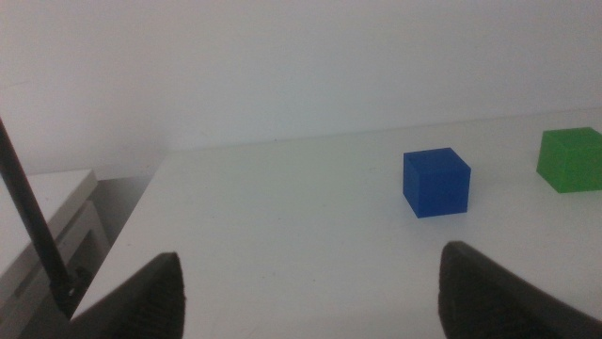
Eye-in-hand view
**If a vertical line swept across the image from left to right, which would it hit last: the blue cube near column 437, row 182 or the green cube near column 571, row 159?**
the green cube

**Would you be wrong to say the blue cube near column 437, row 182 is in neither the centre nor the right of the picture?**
yes

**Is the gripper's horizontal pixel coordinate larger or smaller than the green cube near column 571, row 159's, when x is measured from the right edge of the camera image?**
larger

